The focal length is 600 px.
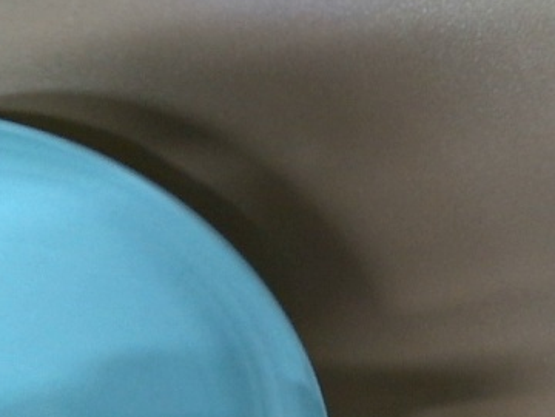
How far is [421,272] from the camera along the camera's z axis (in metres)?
0.17

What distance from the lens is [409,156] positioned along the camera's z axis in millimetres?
163

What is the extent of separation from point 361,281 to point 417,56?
6.5cm

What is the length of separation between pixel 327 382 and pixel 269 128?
81mm

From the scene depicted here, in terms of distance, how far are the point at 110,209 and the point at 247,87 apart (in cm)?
5.3

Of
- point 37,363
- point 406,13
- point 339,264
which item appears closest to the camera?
point 406,13

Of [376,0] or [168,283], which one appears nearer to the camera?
[376,0]

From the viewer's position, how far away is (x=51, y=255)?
7.32 inches

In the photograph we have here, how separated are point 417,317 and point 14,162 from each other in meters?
0.12

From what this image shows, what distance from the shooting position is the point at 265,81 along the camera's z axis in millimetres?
165

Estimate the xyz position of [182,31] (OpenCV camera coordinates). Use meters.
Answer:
(-0.024, -0.045, 0.164)

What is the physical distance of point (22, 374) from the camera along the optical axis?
200mm

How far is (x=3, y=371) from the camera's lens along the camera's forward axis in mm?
201

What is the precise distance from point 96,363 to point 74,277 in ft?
0.10

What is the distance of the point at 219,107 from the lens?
0.554ft

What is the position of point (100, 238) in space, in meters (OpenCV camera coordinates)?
(-0.051, 0.009, 0.182)

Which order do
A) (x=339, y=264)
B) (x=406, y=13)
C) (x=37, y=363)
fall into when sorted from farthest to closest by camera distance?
(x=37, y=363) > (x=339, y=264) > (x=406, y=13)

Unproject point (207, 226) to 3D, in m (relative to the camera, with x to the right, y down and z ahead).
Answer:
(-0.019, 0.005, 0.167)

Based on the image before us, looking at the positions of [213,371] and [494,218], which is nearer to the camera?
[494,218]

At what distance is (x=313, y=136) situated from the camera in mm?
167

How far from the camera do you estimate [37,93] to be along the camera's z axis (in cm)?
17.6

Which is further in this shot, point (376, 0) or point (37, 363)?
point (37, 363)

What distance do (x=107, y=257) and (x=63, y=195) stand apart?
21 mm
